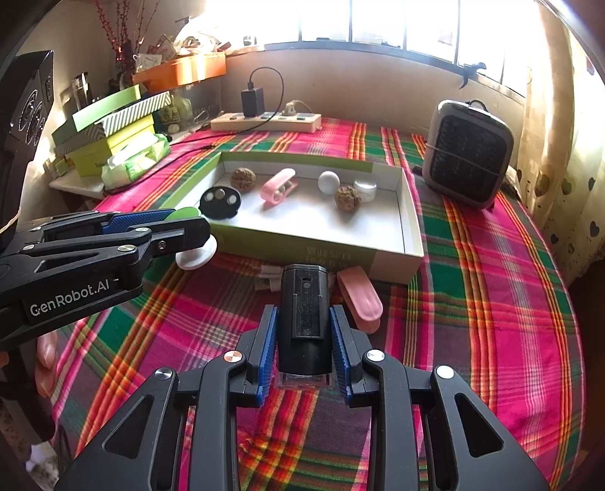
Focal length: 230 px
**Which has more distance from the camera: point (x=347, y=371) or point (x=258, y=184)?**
point (x=258, y=184)

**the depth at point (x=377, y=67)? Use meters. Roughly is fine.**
~0.42m

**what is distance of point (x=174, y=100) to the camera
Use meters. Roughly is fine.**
~0.47m

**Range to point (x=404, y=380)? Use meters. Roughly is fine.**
~0.06m

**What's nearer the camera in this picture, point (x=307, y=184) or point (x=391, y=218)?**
point (x=391, y=218)

